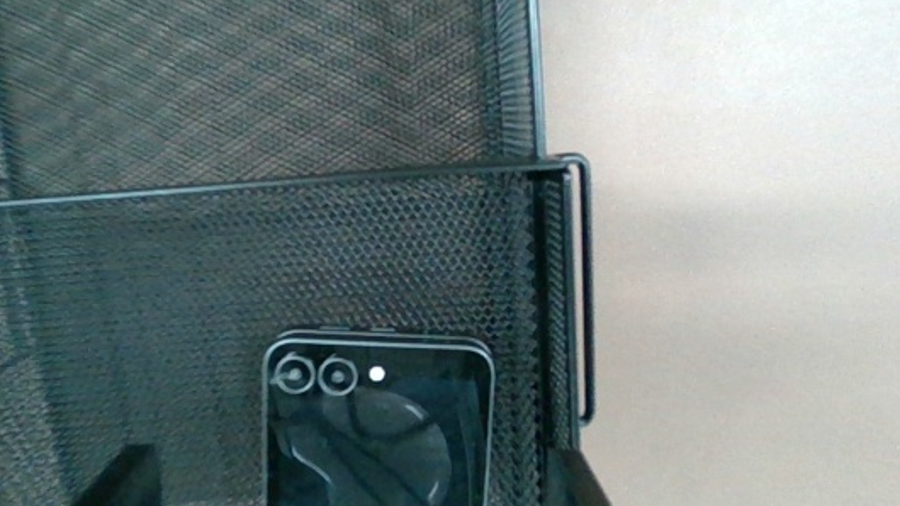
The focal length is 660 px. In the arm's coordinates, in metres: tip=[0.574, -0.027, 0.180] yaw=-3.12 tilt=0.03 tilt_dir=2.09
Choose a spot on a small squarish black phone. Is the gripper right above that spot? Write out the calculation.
Small squarish black phone: at (374, 459)
Spot straight below the gripper: (365, 398)
Gap right in the picture ~ 0.003 m
Gap up in the picture ~ -0.020 m
Picture right, in the arm's axes = (cos(yaw), sin(yaw)) = (cos(-3.12), sin(-3.12)) = (-1.000, -0.022)
Picture up, in the arm's axes = (-sin(yaw), cos(yaw)) = (0.022, -1.000)
Move = gap right * picture right + gap up * picture up = 0.003 * (-1.000, -0.022) + (-0.020) * (0.022, -1.000) = (-0.003, 0.020) m
Target = tip + move = (0.574, -0.027) + (-0.003, 0.020) = (0.571, -0.007) m
Length of the move = sqrt((-0.003)**2 + 0.020**2) = 0.02022 m
Lined up (within 0.02 m)? 0.02022 >= 0.02, so no
